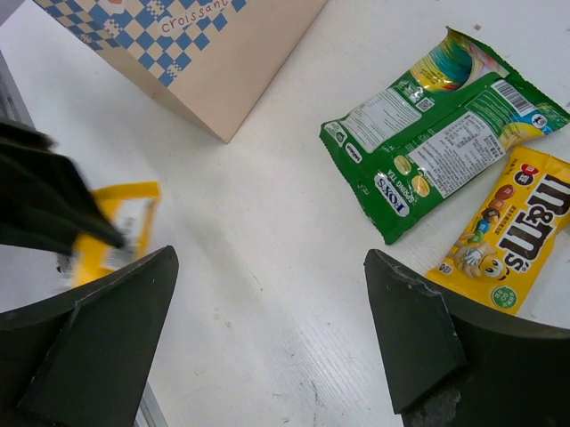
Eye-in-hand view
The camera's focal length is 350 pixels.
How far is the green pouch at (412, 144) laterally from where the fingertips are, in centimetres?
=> For the green pouch at (412, 144): 11.4cm to the right.
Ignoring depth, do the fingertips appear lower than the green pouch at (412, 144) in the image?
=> Yes.
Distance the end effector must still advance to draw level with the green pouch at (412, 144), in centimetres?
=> The green pouch at (412, 144): 15.5cm.
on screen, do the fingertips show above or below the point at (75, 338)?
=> The fingertips appear above the point at (75, 338) in the picture.
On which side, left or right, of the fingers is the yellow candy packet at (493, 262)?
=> The answer is right.
